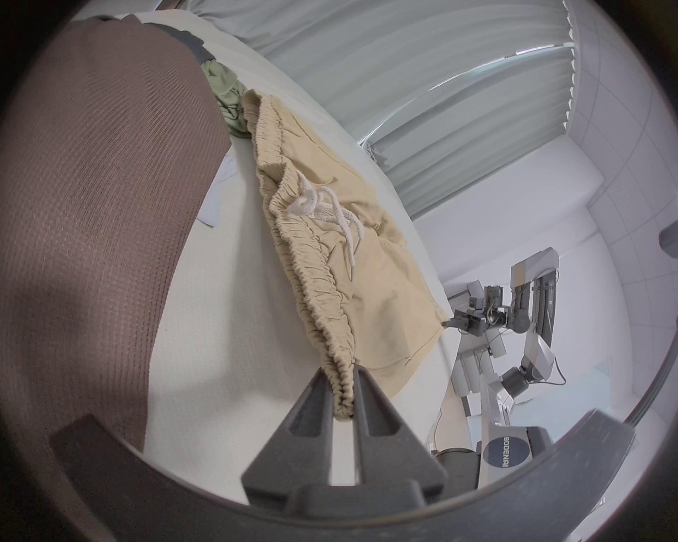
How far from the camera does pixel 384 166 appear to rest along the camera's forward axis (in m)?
1.46

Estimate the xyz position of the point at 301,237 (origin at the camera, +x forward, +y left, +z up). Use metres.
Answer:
(0.120, 0.025, 0.023)

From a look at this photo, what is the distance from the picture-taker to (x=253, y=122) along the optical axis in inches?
6.09

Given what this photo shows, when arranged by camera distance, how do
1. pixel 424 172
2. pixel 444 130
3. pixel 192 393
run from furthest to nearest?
pixel 424 172 > pixel 444 130 > pixel 192 393

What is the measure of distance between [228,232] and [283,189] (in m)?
0.05

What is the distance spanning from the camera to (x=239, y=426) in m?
0.07

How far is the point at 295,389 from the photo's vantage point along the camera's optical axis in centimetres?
10.7

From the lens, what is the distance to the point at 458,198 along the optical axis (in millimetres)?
1888

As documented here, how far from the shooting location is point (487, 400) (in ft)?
0.98

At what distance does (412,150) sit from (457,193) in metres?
1.01

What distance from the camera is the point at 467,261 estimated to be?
1914 mm

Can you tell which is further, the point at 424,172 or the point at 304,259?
the point at 424,172

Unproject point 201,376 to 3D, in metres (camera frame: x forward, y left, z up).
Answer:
(0.070, 0.068, -0.053)

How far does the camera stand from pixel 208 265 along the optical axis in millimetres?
97

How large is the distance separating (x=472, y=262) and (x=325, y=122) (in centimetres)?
222.3

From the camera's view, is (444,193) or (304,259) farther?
(444,193)

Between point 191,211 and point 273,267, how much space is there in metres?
0.07

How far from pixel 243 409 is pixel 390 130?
1612 mm

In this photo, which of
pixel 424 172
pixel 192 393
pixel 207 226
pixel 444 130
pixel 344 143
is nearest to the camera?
pixel 192 393

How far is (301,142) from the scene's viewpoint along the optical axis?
20.0cm

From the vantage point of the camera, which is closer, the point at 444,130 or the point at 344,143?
the point at 344,143

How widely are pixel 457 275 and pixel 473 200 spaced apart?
0.99 metres

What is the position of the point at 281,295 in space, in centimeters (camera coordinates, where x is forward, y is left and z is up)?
(13.4, 4.3, -1.8)
